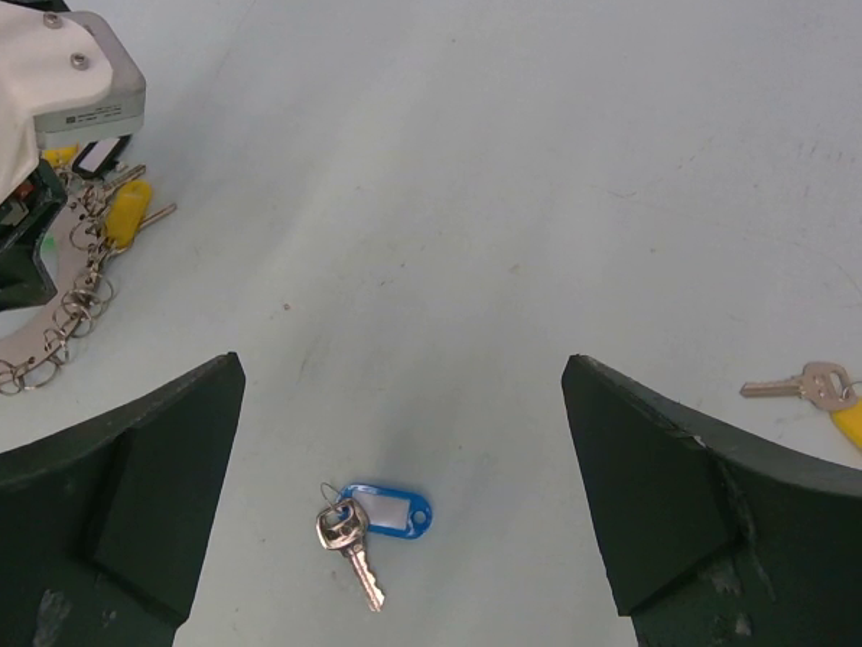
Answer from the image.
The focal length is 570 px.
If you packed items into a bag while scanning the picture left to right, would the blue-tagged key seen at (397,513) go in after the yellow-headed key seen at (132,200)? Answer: yes
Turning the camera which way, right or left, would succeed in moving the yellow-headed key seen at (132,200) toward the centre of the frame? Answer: left
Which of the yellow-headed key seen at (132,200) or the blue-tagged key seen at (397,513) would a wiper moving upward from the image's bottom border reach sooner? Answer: the blue-tagged key
